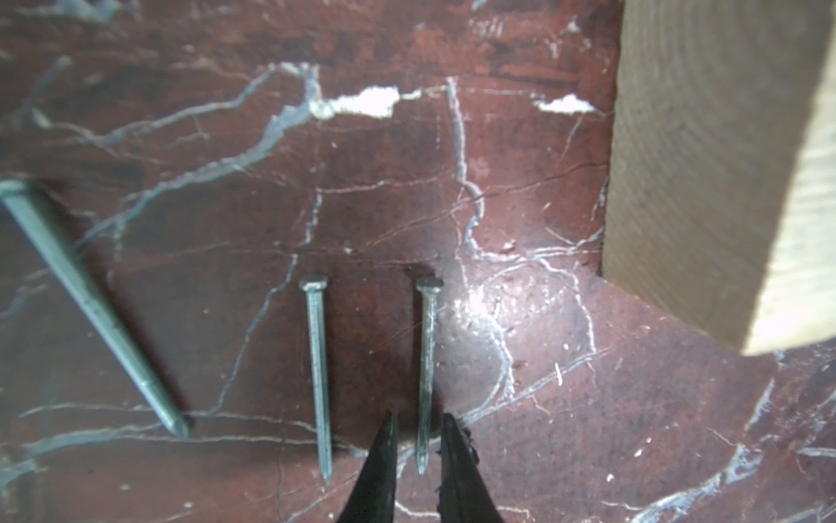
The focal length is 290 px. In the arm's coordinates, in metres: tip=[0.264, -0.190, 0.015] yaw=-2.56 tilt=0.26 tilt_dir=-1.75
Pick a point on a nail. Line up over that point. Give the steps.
Nail: pixel (427, 353)
Where the gripper would land: (417, 425)
Gap right in the picture ≈ 0.004 m
Gap up in the picture ≈ 0.024 m
Picture right, in the arm's axes = (cos(yaw), sin(yaw)) = (cos(-2.56), sin(-2.56)) = (-0.836, -0.549)
Picture up, in the arm's axes = (-sin(yaw), cos(yaw)) = (0.549, -0.836)
Move = gap right * picture right + gap up * picture up = 0.004 * (-0.836, -0.549) + 0.024 * (0.549, -0.836) = (0.010, -0.022) m
Goal = tip + move = (0.264, -0.190) + (0.010, -0.022) = (0.274, -0.212) m
Distance to move = sqrt(0.010^2 + (-0.022)^2) = 0.024 m
Lined up already (within 0.02 m)? 0.024 >= 0.02, so no
